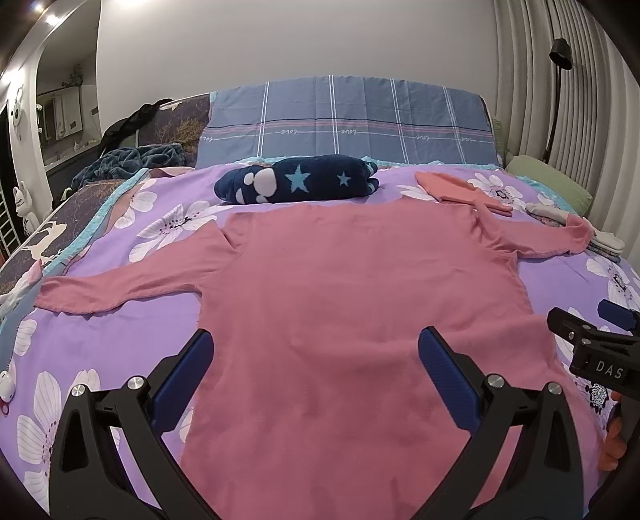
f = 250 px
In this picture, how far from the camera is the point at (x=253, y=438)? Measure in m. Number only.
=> 0.139
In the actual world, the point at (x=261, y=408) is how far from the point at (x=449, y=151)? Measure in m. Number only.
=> 1.210
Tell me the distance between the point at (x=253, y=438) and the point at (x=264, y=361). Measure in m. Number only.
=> 0.068
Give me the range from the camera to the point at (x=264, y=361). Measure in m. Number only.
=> 0.192
